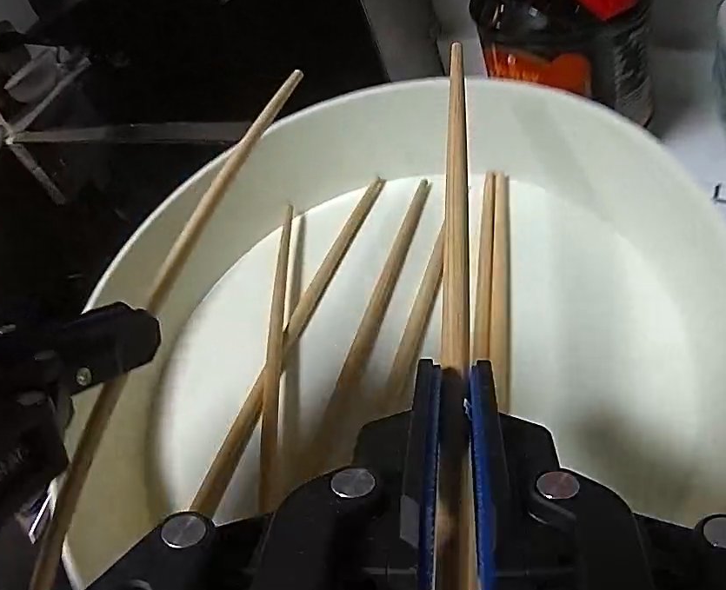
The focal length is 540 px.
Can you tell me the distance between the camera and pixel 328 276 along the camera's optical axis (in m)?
0.277

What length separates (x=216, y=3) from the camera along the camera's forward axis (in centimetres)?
34.8

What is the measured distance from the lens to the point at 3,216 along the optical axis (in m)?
0.279

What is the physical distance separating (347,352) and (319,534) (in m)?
0.178

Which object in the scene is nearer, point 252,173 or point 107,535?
point 107,535

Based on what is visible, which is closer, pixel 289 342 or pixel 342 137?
pixel 289 342

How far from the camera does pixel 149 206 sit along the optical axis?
17.99 inches

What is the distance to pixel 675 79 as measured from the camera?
0.932ft

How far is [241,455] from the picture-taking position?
235mm

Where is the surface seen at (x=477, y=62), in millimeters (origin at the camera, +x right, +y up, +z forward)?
(81, 172, 364)

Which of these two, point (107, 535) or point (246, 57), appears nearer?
point (107, 535)

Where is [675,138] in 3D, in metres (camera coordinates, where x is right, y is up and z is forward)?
(0.191, 0.096, 0.280)

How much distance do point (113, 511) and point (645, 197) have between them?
0.271m

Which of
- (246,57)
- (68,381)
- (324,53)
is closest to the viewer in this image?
(68,381)

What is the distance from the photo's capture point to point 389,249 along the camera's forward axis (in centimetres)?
27.4

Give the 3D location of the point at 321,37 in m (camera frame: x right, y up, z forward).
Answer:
(-0.033, 0.171, 0.331)

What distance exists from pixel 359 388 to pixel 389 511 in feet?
0.510

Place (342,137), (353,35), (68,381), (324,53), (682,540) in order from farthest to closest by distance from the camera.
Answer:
1. (324,53)
2. (353,35)
3. (342,137)
4. (68,381)
5. (682,540)

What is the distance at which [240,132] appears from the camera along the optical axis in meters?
0.456

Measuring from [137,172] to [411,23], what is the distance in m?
0.319

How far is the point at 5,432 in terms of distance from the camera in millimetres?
93

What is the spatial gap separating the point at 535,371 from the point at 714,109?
0.741 ft

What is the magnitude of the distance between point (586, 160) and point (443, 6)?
0.212 metres
